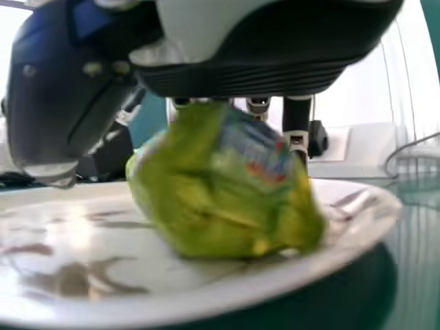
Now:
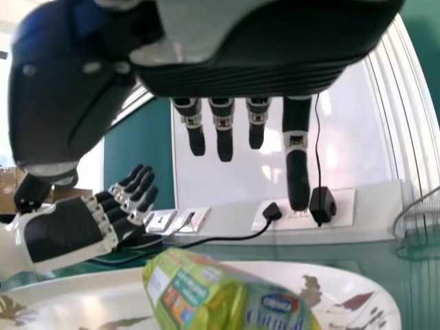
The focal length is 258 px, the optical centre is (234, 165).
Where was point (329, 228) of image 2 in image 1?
[320, 162]
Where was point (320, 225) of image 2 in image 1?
[311, 157]
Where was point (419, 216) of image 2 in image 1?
[412, 161]
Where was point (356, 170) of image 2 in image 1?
[351, 110]
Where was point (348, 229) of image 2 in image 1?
[340, 164]
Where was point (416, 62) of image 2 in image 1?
[420, 10]
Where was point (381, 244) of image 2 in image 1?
[372, 180]
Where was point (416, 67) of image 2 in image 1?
[419, 15]
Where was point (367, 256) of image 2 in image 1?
hidden
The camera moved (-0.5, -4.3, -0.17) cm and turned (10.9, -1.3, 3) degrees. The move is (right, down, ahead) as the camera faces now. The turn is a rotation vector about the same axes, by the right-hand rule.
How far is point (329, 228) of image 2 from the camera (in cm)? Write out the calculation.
Match in image 1: (320, 162)
Lens distortion: too large to triangulate
Depth by eye ≈ 44.2 cm
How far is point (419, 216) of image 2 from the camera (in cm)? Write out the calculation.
Match in image 1: (412, 161)
Lens distortion: too large to triangulate
Depth by eye ≈ 40.8 cm
